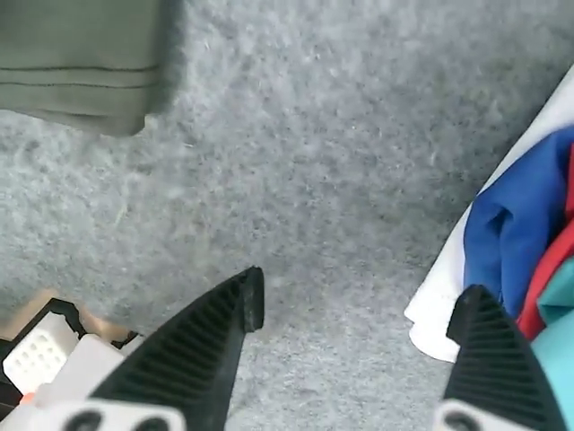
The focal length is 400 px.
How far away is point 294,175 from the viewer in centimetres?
19.6

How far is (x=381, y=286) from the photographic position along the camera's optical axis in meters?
0.225

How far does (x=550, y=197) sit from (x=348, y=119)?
0.086m

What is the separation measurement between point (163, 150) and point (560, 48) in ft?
0.578

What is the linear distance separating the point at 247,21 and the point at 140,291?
0.159 meters

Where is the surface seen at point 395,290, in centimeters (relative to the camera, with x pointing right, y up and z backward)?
(5.6, -4.2, -22.6)

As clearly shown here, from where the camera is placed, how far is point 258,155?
0.193m

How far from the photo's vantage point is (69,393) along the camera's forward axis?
21.9 centimetres

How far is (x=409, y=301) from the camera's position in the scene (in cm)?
22.9

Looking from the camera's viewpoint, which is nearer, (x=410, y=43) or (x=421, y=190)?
(x=410, y=43)

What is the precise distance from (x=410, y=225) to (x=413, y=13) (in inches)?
3.82

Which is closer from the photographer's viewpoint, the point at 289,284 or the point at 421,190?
the point at 421,190

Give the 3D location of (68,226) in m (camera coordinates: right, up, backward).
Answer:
(-0.123, -0.006, -0.220)

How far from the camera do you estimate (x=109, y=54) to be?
17.5 cm

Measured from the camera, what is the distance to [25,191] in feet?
0.694

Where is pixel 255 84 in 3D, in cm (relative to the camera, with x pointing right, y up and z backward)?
(-1.8, 5.7, -17.7)

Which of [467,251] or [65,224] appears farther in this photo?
[65,224]

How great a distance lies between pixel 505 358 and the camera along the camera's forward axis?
0.298ft

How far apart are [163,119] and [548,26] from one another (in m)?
0.166

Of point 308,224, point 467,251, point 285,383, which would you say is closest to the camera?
point 467,251

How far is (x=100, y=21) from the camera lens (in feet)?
0.555

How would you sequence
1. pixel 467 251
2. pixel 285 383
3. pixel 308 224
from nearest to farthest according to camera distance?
pixel 467 251, pixel 308 224, pixel 285 383

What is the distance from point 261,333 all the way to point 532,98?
18.8 centimetres
